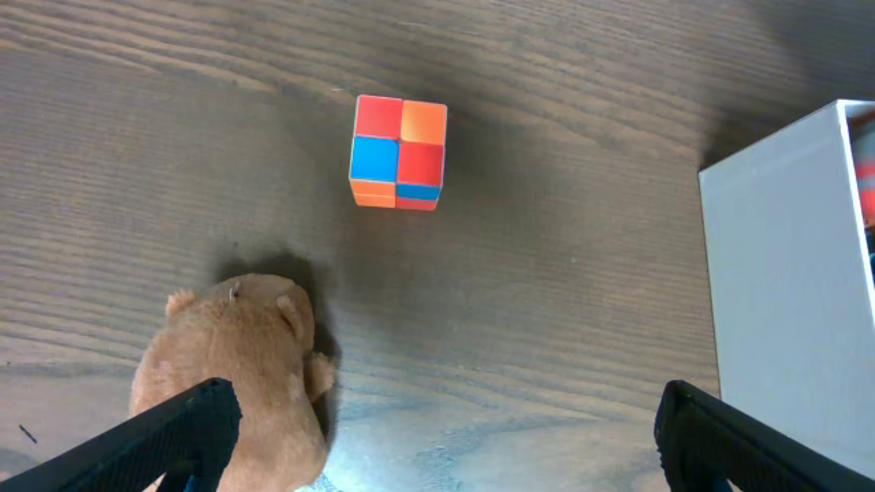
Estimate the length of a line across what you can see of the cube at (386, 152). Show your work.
Real span ≈ 4.9 cm
Edges: (351, 149), (444, 157)
Apparent span = √((444 − 351)² + (157 − 149)²) = 93 px
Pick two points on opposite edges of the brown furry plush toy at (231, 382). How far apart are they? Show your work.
Real span ≈ 8.8 cm
Edges: (137, 373), (325, 391)
Apparent span = √((325 − 137)² + (391 − 373)²) = 189 px
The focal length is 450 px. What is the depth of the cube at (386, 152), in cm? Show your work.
Depth = focal length × real span ÷ apparent span = 450 × 4.9 ÷ 93 = 23.7 cm
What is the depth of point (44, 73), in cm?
27.5
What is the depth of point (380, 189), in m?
0.246
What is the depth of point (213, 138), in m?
0.279
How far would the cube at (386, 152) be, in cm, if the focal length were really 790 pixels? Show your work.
Depth = focal length × real span ÷ apparent span = 790 × 4.9 ÷ 93 = 41.6 cm
